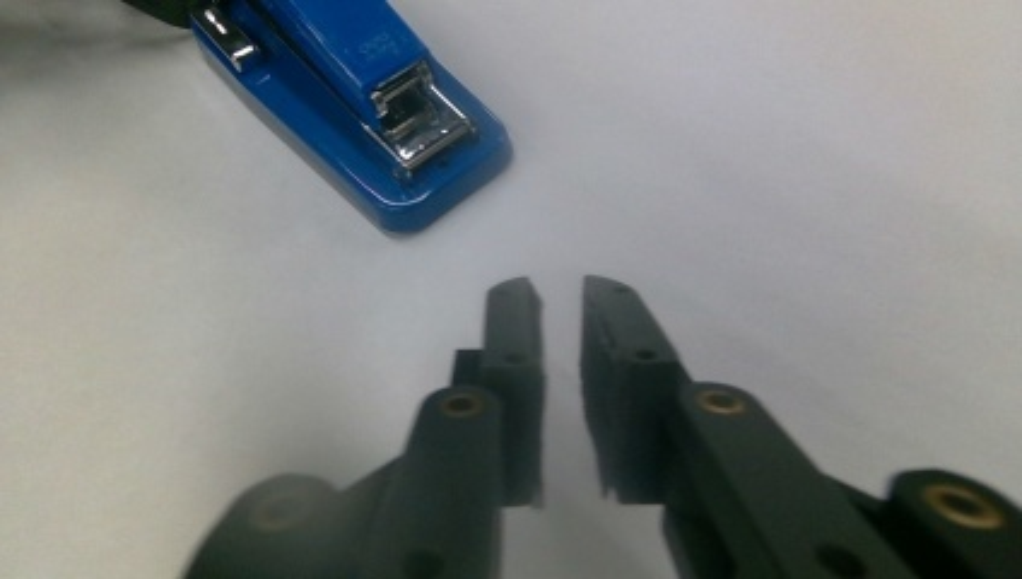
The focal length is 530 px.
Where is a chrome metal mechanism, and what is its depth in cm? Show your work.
Position in the image: (423, 124)
Opposite edges: (386, 83), (438, 150)
Span in pixels = √((438 − 386)² + (150 − 83)²) = 85 px
Physical span ≈ 2.2 cm
Depth = focal length × physical span ÷ span in pixels = 530 × 2.2 ÷ 85 = 13.7 cm
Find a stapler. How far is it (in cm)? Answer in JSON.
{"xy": [329, 66], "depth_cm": 14.4}
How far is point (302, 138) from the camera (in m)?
0.167
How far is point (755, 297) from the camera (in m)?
0.141
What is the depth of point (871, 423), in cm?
12.4
